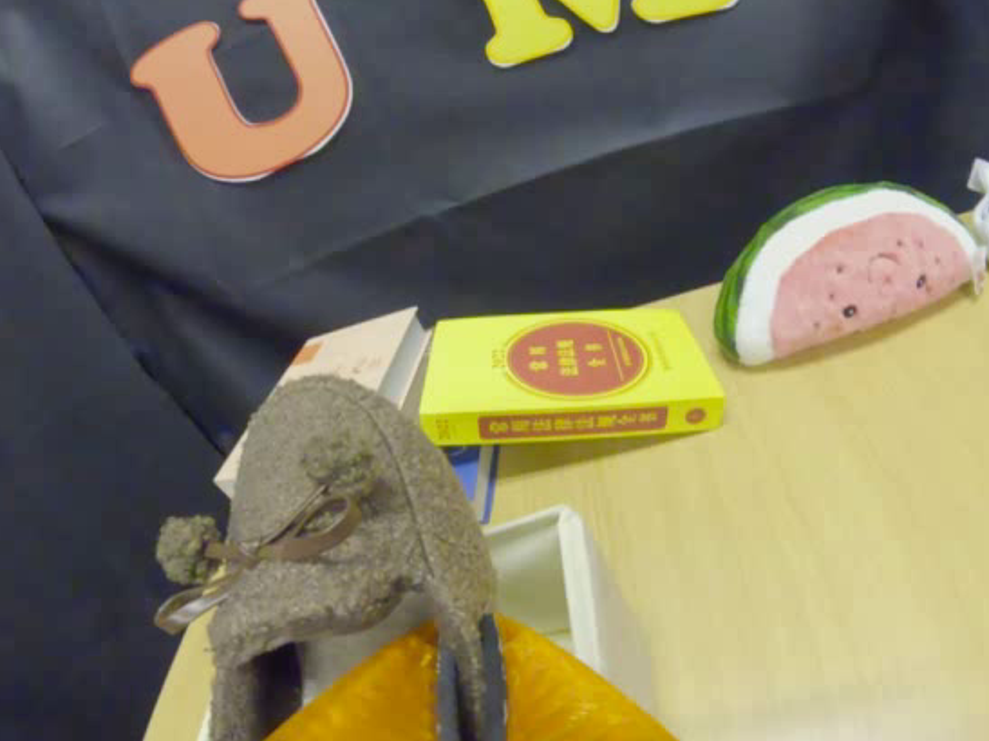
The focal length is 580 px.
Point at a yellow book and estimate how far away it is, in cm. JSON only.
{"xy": [545, 376], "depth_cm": 51.2}
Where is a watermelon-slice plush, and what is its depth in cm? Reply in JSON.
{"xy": [866, 250], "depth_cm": 45.8}
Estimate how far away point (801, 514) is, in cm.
37.6
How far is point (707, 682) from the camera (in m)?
0.293
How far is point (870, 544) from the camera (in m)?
0.324
